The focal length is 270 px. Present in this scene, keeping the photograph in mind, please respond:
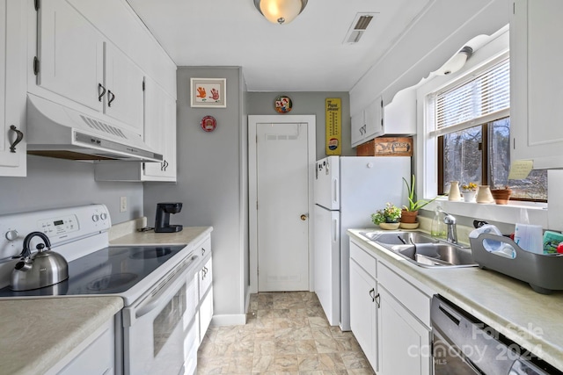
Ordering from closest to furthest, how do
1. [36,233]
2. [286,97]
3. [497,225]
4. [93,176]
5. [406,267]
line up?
[36,233], [406,267], [497,225], [93,176], [286,97]

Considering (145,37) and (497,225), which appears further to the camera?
(145,37)

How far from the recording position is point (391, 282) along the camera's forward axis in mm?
1542

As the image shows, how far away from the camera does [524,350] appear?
0.76m

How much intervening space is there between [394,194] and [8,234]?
254cm

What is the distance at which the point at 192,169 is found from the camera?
262 centimetres

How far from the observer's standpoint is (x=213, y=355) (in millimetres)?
2158

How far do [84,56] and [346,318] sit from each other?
2623 millimetres

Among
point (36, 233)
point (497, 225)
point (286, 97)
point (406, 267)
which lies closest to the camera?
point (36, 233)

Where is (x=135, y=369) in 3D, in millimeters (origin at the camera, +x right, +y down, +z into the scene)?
(-558, 698, 1050)

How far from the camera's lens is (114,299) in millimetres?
1001

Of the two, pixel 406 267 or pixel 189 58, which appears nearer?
pixel 406 267

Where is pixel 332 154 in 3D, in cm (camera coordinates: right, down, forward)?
(63, -41, 338)

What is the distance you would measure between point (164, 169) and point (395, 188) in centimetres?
203

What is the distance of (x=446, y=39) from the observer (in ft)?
5.14

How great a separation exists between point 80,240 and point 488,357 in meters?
1.97

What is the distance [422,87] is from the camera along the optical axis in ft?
7.73

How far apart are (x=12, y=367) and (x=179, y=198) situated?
80.9 inches

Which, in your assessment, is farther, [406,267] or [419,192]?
[419,192]

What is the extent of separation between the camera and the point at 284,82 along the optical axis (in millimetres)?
3049

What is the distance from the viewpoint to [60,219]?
1458 mm

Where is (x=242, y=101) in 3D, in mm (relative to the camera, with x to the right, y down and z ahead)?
(-380, -837, 2658)

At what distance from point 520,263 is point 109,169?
2279 millimetres
